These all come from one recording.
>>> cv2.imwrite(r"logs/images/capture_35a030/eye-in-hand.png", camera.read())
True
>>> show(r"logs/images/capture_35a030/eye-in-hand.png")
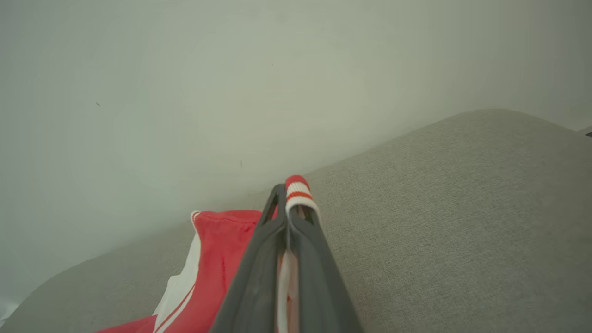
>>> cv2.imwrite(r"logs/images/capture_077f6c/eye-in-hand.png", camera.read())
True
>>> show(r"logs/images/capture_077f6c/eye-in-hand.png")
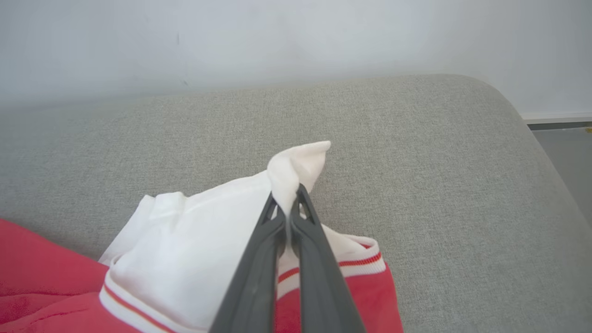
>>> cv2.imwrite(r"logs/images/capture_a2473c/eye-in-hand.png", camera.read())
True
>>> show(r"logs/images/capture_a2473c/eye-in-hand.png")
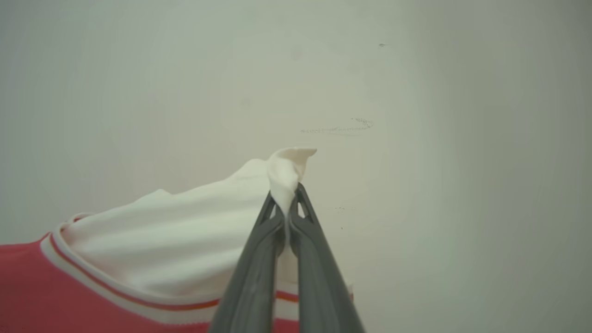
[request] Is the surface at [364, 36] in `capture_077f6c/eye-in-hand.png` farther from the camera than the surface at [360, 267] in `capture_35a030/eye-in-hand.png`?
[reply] Yep.
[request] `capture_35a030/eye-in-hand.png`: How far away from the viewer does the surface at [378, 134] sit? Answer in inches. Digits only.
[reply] 20.7
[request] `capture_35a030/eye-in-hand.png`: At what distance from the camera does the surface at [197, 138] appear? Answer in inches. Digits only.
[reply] 19.7
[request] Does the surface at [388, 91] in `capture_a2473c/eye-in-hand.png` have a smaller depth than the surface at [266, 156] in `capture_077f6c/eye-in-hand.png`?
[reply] Nope.
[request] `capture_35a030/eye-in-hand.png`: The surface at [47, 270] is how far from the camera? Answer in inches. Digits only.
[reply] 27.6
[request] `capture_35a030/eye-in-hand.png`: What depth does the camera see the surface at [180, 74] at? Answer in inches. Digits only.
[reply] 16.7
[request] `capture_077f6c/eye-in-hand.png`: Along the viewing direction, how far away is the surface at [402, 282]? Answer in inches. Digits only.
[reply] 7.4
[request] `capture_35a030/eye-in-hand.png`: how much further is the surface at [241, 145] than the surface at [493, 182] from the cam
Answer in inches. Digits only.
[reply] 10.8
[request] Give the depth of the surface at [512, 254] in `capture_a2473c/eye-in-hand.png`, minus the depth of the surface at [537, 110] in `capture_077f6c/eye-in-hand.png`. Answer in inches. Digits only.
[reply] -11.0
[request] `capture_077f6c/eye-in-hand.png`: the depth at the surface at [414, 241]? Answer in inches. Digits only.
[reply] 8.0
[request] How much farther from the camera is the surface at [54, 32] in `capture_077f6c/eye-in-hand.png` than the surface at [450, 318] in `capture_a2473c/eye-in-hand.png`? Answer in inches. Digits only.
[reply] 1.9
